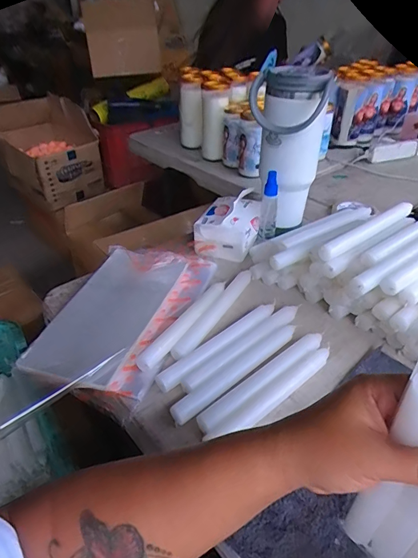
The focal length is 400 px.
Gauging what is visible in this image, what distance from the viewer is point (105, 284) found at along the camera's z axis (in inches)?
23.65

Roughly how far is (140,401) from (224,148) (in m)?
0.751

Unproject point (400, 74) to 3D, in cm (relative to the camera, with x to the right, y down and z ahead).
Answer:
(56.3, -60.0, 116.4)

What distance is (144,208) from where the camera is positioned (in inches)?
58.15

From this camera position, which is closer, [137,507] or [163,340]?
[137,507]

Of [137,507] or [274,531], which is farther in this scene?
[274,531]

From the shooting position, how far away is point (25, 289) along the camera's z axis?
1.327m

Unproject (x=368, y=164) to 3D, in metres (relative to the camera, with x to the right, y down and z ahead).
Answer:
(0.423, -0.303, 1.048)

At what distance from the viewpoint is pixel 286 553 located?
32.3 cm

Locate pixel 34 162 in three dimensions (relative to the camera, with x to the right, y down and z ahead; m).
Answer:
(-0.716, -0.477, 1.624)

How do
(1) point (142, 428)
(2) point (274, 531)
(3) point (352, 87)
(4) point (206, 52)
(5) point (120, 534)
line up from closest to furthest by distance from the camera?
(5) point (120, 534), (2) point (274, 531), (1) point (142, 428), (3) point (352, 87), (4) point (206, 52)

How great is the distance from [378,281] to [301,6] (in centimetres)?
165.1

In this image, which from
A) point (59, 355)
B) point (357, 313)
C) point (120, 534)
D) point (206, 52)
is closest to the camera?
point (120, 534)

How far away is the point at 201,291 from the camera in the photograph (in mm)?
592

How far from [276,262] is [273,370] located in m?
0.157

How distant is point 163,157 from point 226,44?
526 mm

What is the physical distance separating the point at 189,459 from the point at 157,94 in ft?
6.930

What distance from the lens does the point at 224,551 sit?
1.083ft

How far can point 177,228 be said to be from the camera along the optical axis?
98.5 centimetres

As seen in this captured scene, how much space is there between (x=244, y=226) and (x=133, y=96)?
155.8 cm

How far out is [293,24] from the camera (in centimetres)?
167.9

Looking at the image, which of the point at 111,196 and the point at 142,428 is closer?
the point at 142,428

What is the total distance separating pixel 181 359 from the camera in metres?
0.477
